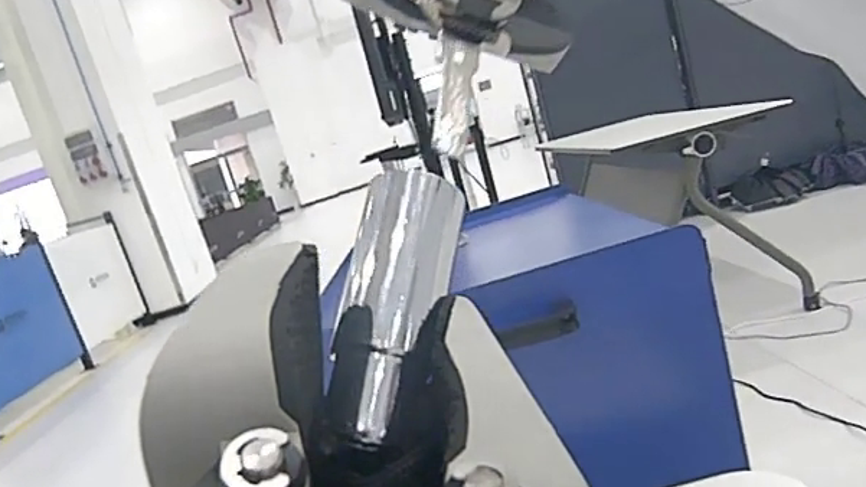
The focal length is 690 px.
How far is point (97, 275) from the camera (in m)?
6.015
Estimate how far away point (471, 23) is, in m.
0.158
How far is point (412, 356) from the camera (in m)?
0.117
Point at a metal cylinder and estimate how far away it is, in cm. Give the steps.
Position in the image: (396, 281)
Edge pixels: (357, 438), (426, 172)
Size in the image = sqrt((426 - 357)**2 + (438 - 172)**2) = 275 px
Real size ~ 5.0 cm
Distance from the camera = focal length * real size / size in the image = 690 * 5.0 / 275 = 12.5 cm
